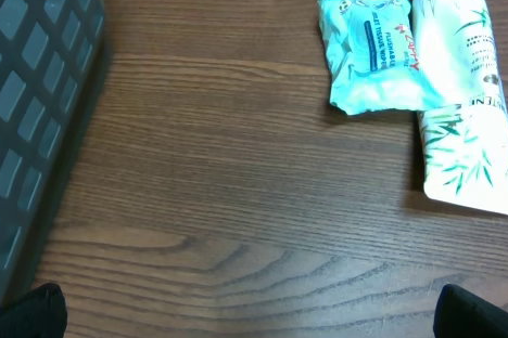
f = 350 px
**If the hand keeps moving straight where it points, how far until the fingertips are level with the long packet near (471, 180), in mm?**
~132 millimeters.

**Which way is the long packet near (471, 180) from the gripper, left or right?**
Right.

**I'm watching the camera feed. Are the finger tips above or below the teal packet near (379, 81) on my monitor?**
Below.

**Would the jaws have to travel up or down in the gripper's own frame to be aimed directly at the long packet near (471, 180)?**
Down.

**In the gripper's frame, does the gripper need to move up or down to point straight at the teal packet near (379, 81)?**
Up.

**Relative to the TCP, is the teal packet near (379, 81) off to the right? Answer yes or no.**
Yes.

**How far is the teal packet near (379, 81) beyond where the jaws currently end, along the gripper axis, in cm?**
~18.6 centimeters.

